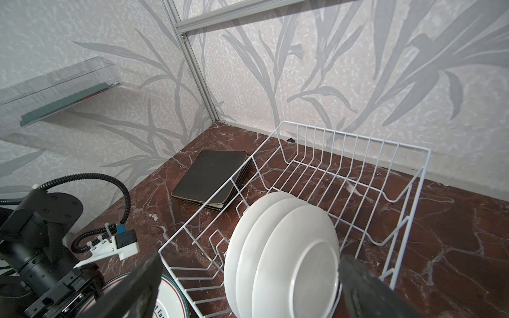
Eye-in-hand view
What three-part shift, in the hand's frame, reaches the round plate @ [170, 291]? 15.7 cm left, 30.8 cm down and 15.6 cm forward to get there.
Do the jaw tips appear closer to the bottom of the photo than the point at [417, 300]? No.
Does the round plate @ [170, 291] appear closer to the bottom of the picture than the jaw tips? Yes.
